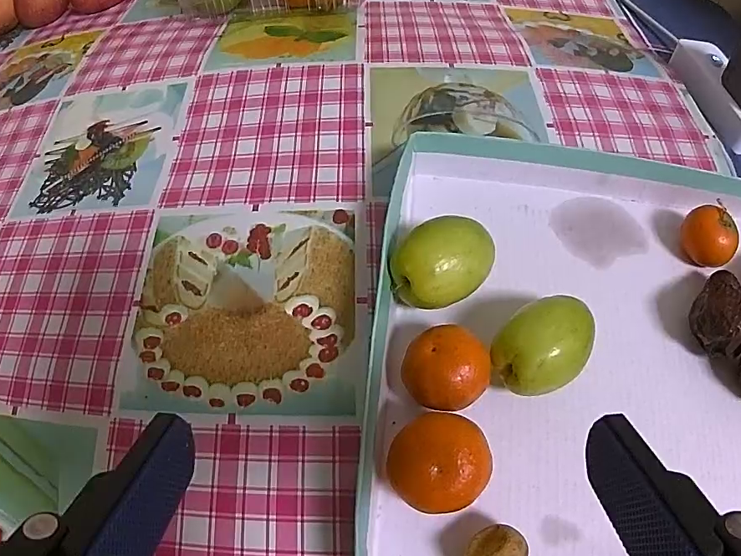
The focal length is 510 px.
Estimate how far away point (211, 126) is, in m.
0.308
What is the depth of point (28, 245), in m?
0.256
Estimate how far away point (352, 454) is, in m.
0.203
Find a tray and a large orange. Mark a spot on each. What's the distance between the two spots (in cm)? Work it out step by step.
Tray: pixel (619, 210), depth ~ 27.3 cm
Large orange: pixel (437, 467), depth ~ 16.8 cm
Offset across the image ~ 15.6 cm
Depth offset = 27.3 - 16.8 = 10.5 cm
Distance = sqrt(offset across the image**2 + depth offset**2) = sqrt(15.6**2 + 10.5**2) = 18.8 cm
